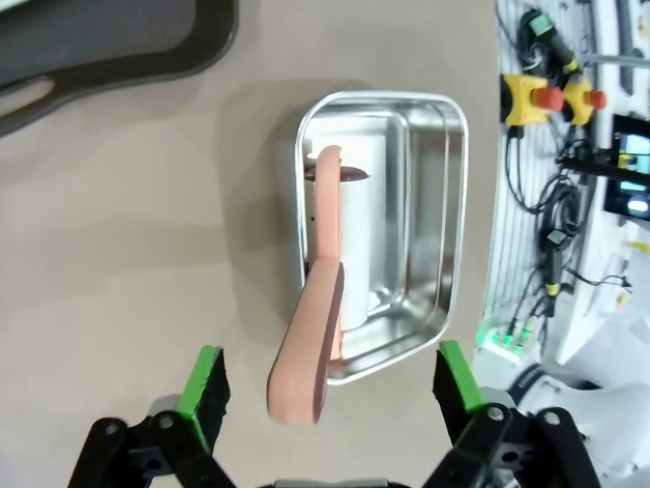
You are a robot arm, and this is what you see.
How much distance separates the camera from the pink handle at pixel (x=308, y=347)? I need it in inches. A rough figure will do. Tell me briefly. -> Its depth is about 5 inches.
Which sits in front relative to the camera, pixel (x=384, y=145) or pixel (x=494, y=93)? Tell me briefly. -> Looks like pixel (x=384, y=145).
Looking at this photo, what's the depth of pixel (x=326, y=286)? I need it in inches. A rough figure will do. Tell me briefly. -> 7 inches from the camera.
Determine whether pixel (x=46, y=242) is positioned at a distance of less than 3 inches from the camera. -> No
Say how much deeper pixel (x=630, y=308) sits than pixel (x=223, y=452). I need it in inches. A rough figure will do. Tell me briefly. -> Roughly 25 inches farther from the camera.
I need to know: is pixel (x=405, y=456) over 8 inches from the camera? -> Yes
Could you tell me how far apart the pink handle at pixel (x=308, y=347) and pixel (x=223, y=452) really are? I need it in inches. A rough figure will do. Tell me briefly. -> 9 inches
